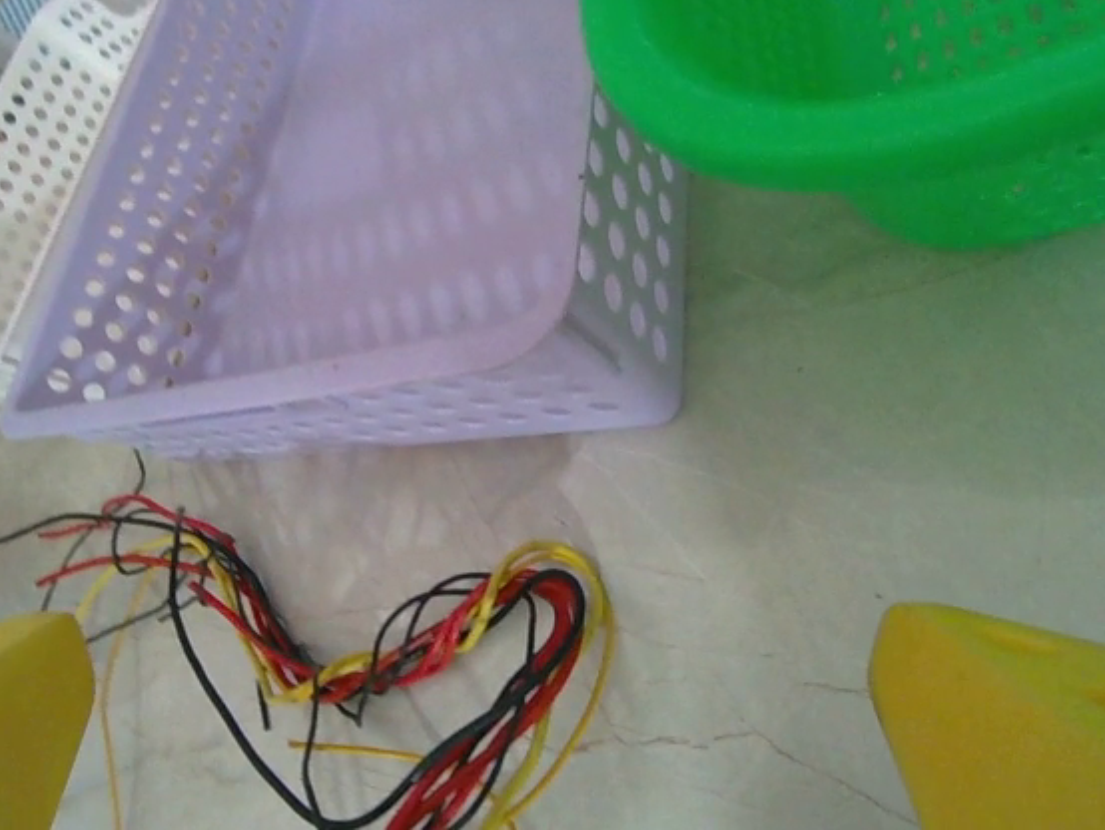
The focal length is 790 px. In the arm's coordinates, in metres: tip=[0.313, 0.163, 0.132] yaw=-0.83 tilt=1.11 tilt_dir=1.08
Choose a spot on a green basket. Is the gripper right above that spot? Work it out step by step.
Green basket: pixel (888, 40)
Spot straight below the gripper: (779, 731)
Gap right in the picture ~ 0.072 m
Gap up in the picture ~ 0.174 m
Picture right, in the arm's axes = (cos(yaw), sin(yaw)) = (cos(-0.83), sin(-0.83)) = (0.675, -0.738)
Picture up, in the arm's axes = (-sin(yaw), cos(yaw)) = (0.738, 0.675)
Move = gap right * picture right + gap up * picture up = 0.072 * (0.675, -0.738) + 0.174 * (0.738, 0.675) = (0.177, 0.064) m
Goal = tip + move = (0.313, 0.163) + (0.177, 0.064) = (0.490, 0.227) m
Length of the move = sqrt(0.177**2 + 0.064**2) = 0.188 m
Lined up (within 0.02 m)? 0.188 >= 0.02, so no
